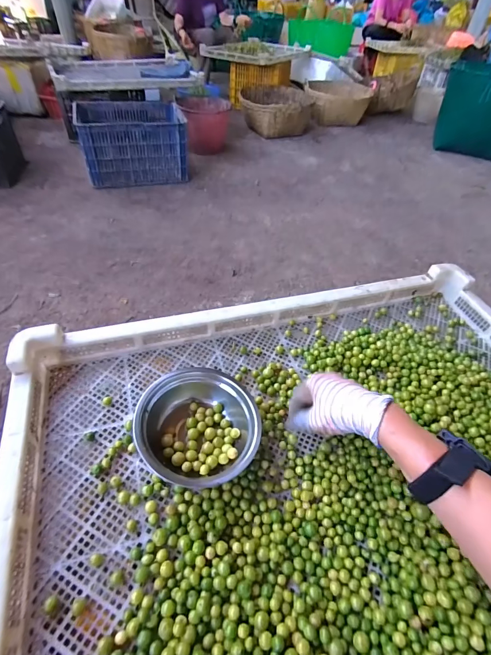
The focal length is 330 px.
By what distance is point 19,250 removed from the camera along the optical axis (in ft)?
4.275

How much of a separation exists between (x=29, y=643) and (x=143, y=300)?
906 millimetres

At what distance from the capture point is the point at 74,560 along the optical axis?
354 mm

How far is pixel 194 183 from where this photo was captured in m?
1.756

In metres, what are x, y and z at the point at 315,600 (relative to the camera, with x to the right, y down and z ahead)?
(0.071, 0.278, 0.339)

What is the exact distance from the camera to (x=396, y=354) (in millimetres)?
559

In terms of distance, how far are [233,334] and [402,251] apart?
3.773 feet

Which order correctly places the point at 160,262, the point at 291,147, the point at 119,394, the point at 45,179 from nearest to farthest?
the point at 119,394 → the point at 160,262 → the point at 45,179 → the point at 291,147

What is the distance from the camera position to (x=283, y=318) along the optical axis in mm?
605

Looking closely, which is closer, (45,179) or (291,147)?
(45,179)

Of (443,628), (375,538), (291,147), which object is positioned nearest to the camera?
(443,628)

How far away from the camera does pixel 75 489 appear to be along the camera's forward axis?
0.400m

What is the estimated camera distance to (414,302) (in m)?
0.676

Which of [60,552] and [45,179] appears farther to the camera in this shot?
[45,179]

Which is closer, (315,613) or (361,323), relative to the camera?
(315,613)

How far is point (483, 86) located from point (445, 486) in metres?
2.715

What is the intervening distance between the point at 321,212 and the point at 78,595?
1602 mm

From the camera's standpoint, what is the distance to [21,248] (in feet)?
4.298

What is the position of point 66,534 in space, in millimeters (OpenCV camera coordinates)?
(-198, 229, 369)

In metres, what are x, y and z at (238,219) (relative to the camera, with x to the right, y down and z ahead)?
(-0.030, -0.493, 1.527)

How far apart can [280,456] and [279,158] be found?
211.5 cm

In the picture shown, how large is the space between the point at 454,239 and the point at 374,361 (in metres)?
1.352

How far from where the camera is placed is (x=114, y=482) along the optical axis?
0.404 meters
